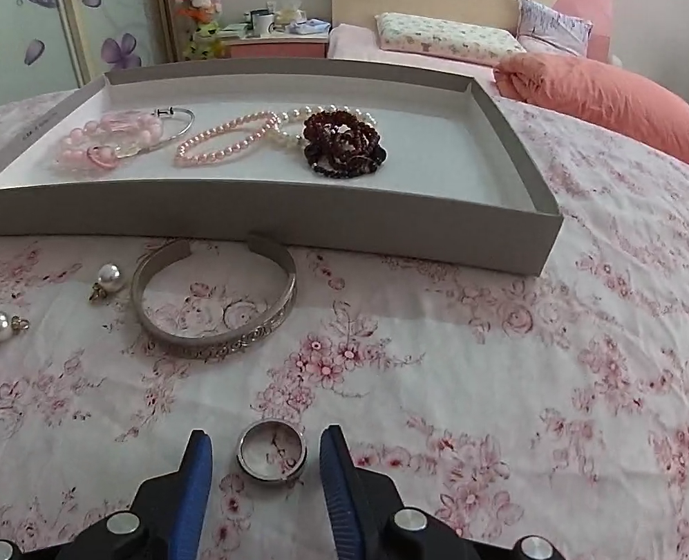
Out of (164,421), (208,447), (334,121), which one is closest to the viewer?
(208,447)

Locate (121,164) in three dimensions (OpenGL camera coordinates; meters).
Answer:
(-0.141, 0.080, -0.246)

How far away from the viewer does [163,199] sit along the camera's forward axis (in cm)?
17.4

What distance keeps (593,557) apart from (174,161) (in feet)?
0.952

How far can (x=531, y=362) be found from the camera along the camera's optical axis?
0.509 ft

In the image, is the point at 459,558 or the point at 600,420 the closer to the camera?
the point at 459,558

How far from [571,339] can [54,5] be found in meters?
1.733

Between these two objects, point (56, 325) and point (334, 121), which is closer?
point (56, 325)

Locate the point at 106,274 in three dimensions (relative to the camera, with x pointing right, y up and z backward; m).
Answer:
(-0.100, 0.004, -0.161)

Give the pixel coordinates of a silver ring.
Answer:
(271, 451)

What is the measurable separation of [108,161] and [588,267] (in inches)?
11.46

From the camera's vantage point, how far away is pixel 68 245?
0.616 feet

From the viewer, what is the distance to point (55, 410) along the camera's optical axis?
12.2 centimetres

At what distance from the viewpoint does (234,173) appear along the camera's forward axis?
23.6 centimetres

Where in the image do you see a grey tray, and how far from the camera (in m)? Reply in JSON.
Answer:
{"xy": [254, 231], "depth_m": 0.185}

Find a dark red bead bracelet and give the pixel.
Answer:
(344, 145)

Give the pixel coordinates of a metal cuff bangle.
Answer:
[216,308]

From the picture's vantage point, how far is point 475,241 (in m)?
0.178

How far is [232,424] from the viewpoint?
12.8 cm

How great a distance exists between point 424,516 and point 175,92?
0.368 metres

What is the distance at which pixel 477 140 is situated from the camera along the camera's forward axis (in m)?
0.288
